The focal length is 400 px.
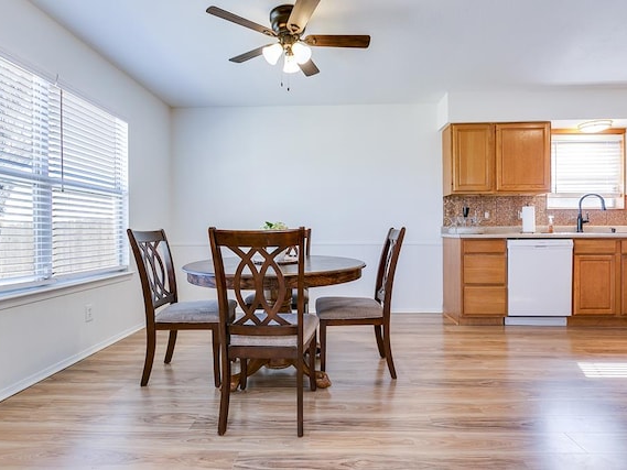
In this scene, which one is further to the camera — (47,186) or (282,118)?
(282,118)

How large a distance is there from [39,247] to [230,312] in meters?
1.39

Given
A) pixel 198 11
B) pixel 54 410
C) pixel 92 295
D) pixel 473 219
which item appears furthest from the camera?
pixel 473 219

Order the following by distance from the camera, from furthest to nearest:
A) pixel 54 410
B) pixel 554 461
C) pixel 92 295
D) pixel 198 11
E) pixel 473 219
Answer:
pixel 473 219, pixel 92 295, pixel 198 11, pixel 54 410, pixel 554 461

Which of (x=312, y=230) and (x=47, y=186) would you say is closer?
(x=47, y=186)

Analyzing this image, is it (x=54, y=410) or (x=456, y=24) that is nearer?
(x=54, y=410)

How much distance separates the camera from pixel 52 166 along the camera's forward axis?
2741mm

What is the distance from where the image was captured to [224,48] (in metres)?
3.09

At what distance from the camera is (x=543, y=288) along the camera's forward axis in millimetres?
3814

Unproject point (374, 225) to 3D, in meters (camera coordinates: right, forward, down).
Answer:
(0.69, 4.52, -0.11)

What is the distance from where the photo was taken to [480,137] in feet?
13.4

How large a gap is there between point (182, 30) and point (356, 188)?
7.87ft

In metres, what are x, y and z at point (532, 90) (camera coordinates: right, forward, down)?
(2.20, 3.98, -1.45)

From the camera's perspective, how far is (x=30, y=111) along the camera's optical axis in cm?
254

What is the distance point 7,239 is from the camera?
7.67 ft

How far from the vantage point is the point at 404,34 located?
2.83m

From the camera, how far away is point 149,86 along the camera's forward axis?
3.93m

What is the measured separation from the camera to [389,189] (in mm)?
4508

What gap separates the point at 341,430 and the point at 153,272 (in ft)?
5.13

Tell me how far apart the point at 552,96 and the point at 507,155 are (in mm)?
738

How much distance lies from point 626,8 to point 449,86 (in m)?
1.55

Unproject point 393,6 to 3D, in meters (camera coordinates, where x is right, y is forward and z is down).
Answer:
(0.50, 2.46, -1.42)

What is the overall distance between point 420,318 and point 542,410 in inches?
84.4
